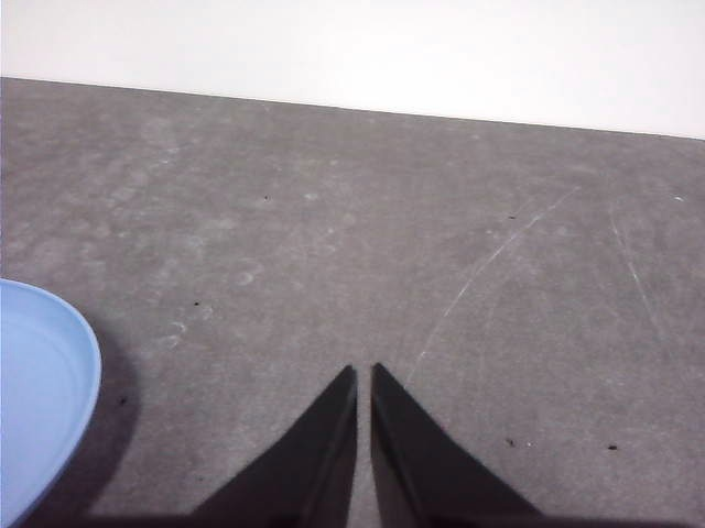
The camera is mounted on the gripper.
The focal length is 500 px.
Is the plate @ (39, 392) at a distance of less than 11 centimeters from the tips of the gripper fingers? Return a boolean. False
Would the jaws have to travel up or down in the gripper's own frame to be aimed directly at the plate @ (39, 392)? Down
